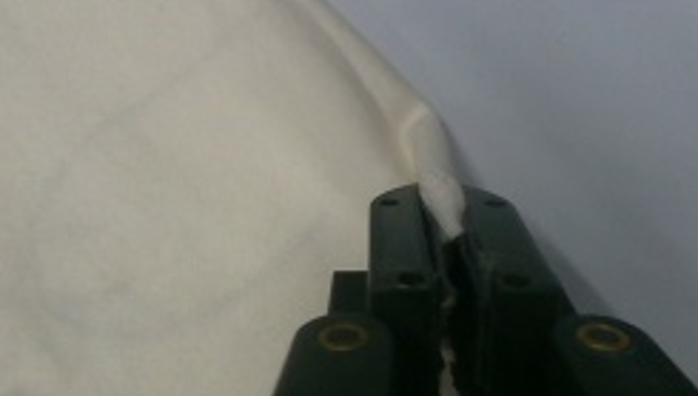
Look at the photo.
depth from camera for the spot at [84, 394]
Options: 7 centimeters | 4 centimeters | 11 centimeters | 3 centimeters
11 centimeters

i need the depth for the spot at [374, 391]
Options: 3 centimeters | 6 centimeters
6 centimeters

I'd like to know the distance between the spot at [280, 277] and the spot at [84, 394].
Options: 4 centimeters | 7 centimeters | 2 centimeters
4 centimeters

